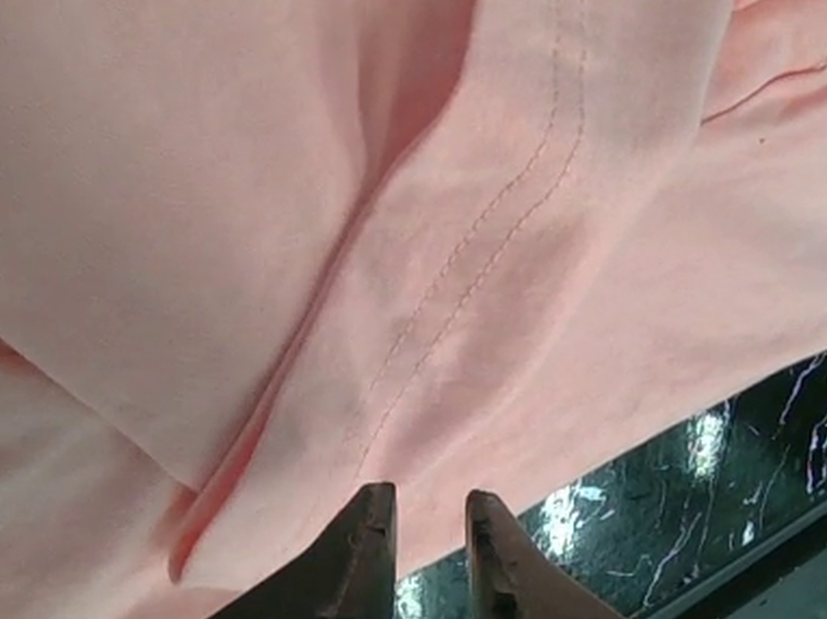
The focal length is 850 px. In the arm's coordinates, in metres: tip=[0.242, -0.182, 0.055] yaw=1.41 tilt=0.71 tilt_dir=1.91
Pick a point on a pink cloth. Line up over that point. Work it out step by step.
Pink cloth: pixel (232, 198)
Where the gripper would land: (348, 439)
Offset right in the picture ≈ -0.015 m
Offset up in the picture ≈ 0.049 m
Picture right, in the arm's axes = (cos(yaw), sin(yaw)) = (cos(1.41), sin(1.41)) = (0.160, 0.987)
Picture up, in the arm's axes = (-sin(yaw), cos(yaw)) = (-0.987, 0.160)
Move = offset right * picture right + offset up * picture up = -0.015 * (0.160, 0.987) + 0.049 * (-0.987, 0.160) = (-0.051, -0.007) m
New position = tip + move = (0.242, -0.182) + (-0.051, -0.007) = (0.191, -0.189) m
Length of the move = sqrt((-0.051)^2 + (-0.007)^2) = 0.051 m
Lined up before moving (within 0.02 m)? 0.051 >= 0.02, so no
